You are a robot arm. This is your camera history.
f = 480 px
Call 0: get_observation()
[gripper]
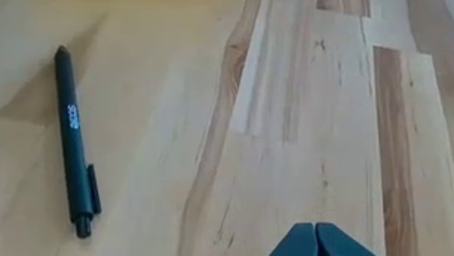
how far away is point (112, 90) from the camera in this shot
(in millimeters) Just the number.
295
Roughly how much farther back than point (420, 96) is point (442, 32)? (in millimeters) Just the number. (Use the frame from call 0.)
62
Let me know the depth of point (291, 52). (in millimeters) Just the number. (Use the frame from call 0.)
335
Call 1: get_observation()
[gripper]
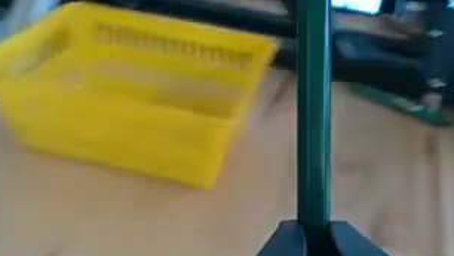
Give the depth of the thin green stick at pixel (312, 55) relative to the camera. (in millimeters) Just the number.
96
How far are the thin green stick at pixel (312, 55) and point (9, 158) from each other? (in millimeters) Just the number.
255
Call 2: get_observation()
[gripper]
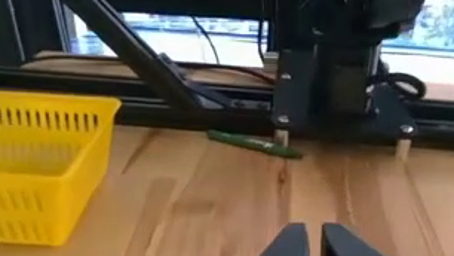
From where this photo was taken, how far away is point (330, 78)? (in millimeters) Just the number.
416
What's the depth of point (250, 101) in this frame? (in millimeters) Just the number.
448
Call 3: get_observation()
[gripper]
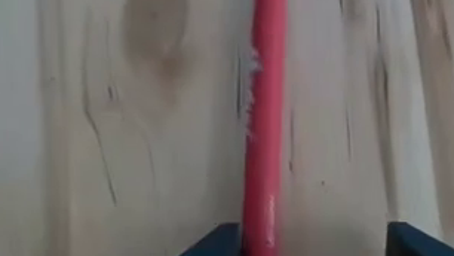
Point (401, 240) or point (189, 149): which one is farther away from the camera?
point (189, 149)
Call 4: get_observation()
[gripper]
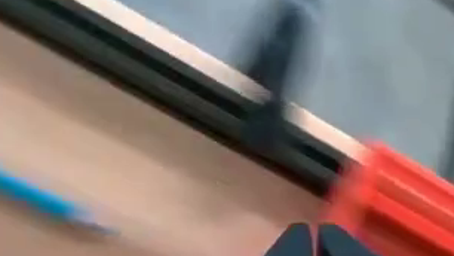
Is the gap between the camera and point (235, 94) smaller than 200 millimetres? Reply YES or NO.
NO
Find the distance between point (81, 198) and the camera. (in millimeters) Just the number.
222
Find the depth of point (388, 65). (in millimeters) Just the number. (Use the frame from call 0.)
333
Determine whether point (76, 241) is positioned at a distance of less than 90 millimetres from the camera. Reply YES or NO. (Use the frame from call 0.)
NO
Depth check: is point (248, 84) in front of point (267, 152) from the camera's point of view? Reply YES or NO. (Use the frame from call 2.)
NO
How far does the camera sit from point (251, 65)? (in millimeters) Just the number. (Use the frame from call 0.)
323
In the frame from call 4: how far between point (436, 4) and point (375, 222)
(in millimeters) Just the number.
1636
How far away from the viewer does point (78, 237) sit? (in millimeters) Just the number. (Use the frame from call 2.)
308
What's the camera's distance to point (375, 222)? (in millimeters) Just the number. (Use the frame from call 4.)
245
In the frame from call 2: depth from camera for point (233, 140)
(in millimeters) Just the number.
420
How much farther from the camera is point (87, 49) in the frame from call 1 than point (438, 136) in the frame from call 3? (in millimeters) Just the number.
253
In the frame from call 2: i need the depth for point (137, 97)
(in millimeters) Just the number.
473
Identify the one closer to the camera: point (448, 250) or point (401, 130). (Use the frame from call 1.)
point (448, 250)
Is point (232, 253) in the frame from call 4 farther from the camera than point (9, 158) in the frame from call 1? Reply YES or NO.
NO
